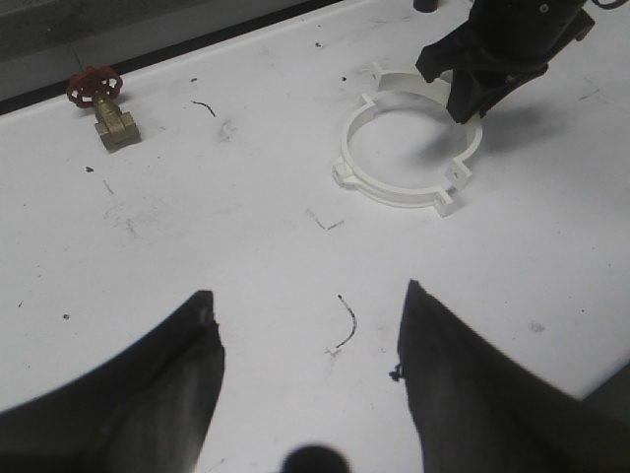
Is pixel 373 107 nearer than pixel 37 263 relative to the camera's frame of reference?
No

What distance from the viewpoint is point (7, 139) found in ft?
1.506

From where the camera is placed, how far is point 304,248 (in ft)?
1.305

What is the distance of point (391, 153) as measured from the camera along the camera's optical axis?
459mm

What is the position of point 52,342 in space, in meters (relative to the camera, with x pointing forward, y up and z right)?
(0.349, -0.091, -0.189)

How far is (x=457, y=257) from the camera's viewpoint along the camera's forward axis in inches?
15.55

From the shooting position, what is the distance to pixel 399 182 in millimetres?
439

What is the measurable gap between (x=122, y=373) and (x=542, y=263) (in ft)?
1.251

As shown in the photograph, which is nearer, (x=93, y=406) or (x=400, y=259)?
(x=93, y=406)

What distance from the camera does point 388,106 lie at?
0.497m

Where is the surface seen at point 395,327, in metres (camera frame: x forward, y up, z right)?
(0.360, -0.084, 0.059)

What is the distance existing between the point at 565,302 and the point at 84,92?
456mm

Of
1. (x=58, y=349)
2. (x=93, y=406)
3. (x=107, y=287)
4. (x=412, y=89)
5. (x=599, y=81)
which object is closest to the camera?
(x=93, y=406)

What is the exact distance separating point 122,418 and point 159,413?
0.51 inches

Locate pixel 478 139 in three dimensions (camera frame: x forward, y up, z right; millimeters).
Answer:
(421, 65, 142)

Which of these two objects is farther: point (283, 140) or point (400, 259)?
point (283, 140)

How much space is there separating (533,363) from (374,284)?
4.89 inches

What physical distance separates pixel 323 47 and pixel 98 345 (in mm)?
384

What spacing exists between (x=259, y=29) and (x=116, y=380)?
1.805 feet

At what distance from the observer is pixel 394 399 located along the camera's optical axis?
1.082 ft

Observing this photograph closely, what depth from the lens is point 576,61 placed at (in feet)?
1.782

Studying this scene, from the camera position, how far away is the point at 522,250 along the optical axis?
399 mm

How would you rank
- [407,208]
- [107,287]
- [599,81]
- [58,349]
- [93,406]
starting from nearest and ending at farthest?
1. [93,406]
2. [58,349]
3. [107,287]
4. [407,208]
5. [599,81]
